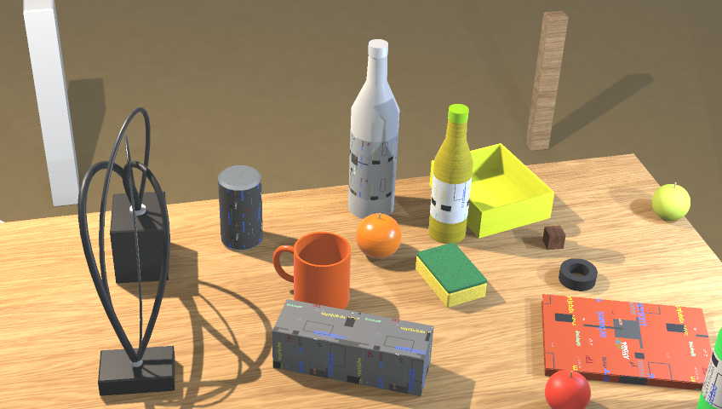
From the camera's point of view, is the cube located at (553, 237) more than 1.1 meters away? Yes
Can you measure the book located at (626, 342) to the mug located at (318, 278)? 0.44 meters
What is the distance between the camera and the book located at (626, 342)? 1.57 meters
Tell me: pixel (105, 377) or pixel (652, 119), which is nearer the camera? Pixel (105, 377)
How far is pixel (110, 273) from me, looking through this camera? 1.68 meters
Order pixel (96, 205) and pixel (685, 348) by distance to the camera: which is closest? Pixel (685, 348)
